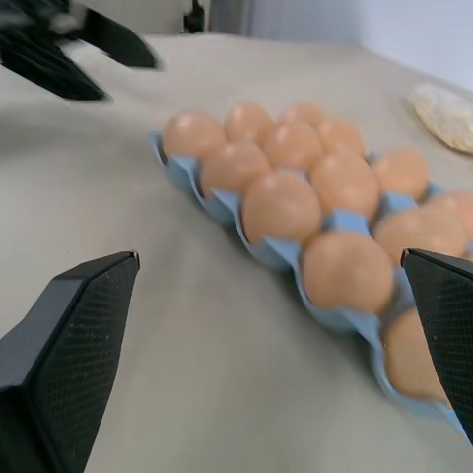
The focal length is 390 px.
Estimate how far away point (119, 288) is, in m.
0.090
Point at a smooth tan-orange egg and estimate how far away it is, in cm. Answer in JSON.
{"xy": [347, 268], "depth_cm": 16.9}
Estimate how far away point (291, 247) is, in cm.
19.1
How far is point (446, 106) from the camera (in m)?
0.451
